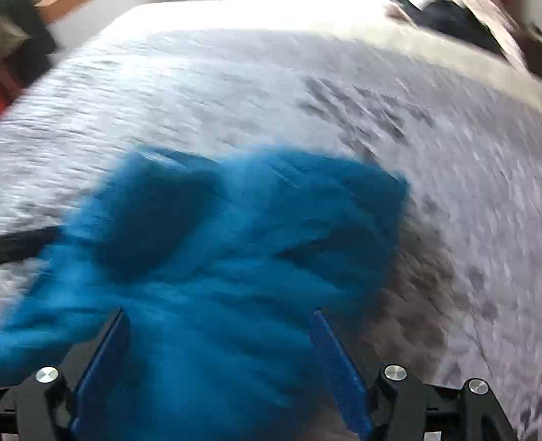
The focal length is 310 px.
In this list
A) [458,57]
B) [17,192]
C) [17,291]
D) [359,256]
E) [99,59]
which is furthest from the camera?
[99,59]

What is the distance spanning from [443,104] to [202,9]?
2.119 feet

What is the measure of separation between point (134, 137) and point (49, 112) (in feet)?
0.933

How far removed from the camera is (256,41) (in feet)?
1.752

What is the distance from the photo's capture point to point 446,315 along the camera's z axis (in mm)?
255

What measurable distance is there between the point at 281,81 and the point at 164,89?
19.8 cm

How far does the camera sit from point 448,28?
580mm

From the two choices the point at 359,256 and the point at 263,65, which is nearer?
the point at 359,256

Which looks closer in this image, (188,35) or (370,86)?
(370,86)

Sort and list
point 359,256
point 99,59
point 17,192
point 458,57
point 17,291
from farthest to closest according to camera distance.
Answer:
point 99,59, point 458,57, point 17,192, point 17,291, point 359,256

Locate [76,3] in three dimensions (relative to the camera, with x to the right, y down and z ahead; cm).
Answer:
(-102.3, -125.7, 118.7)

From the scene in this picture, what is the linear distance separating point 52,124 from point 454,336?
69.8 cm

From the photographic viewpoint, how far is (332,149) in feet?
1.206

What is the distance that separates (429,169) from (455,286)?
145 millimetres

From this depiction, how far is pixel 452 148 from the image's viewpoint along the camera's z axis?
357 millimetres

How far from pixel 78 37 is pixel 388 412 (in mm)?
1987

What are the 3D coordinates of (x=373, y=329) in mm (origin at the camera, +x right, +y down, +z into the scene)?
(94, 94, 255)

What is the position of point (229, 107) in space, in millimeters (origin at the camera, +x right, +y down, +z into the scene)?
(-56, -163, 428)

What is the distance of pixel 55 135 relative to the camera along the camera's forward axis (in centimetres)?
45.0

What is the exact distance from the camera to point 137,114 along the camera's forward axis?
448 mm

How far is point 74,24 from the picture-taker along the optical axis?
1239 mm

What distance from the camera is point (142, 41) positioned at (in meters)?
0.608
